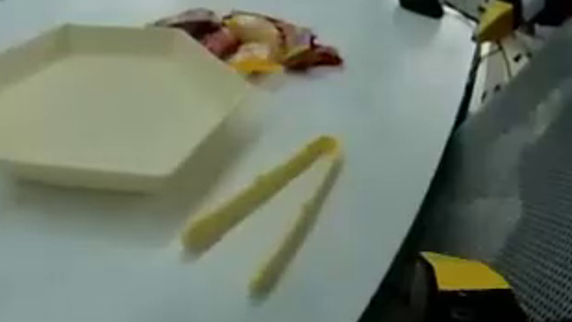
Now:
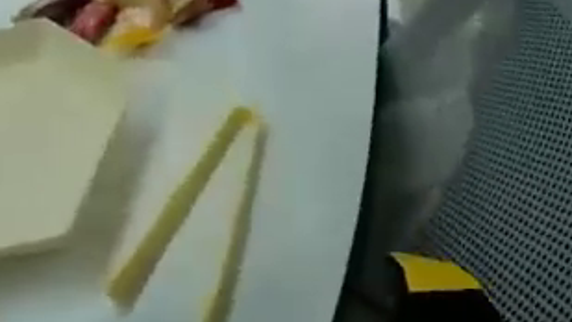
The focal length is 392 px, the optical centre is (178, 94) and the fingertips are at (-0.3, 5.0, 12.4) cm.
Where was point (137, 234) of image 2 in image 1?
[218, 203]
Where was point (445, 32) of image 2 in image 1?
[510, 116]
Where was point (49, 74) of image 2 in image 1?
[172, 72]
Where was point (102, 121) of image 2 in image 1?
[208, 118]
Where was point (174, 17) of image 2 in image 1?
[287, 61]
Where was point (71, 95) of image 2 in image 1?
[186, 92]
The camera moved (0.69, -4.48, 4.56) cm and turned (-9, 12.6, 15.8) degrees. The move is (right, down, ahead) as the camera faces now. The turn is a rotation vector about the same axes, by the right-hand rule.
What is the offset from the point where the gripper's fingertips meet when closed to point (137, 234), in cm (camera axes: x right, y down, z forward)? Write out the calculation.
In image 1: (218, 203)
Lens distortion: small
With the camera's turn undone = (218, 203) rotated by (9, -12.6, -15.8) degrees = (151, 136)
Shift in y = 136 - 234 = -98 px
Pixels from centre = 136 - 94 = 42 px
Depth = (focal length · move down - pixels from centre · move ahead) / shift = (392 · (-4.48) - 42 · 4.56) / (-98) = (-1756.16 - 191.52) / (-98) = -1947.68 / (-98) = 19.9 cm
Right of the camera ≈ -2.2 cm
Down from the camera ≈ 7.4 cm
From the fingertips = (right, down, depth) - fingertips = (-2.2, 7.4, 19.9) - (-0.3, 5.0, 12.4) = (-1.9, 2.4, 7.5) cm
Between the fingers? no
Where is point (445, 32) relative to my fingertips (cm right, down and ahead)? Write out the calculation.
In image 1: (510, 116)
Lens distortion: too large to triangulate
Estimated depth ≈ 24.6 cm
Right of the camera ≈ 20.3 cm
Down from the camera ≈ -4.7 cm
From the fingertips = (right, down, depth) - fingertips = (20.3, -4.7, 24.6) - (-0.3, 5.0, 12.4) = (20.6, -9.7, 12.2) cm
Between the fingers? no
